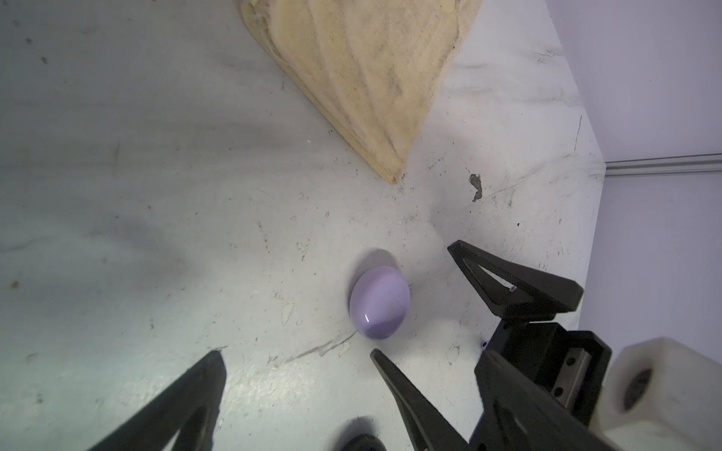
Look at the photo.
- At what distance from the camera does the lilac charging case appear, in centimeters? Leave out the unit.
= 17.9
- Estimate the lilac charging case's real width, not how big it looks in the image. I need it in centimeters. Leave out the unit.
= 4.6
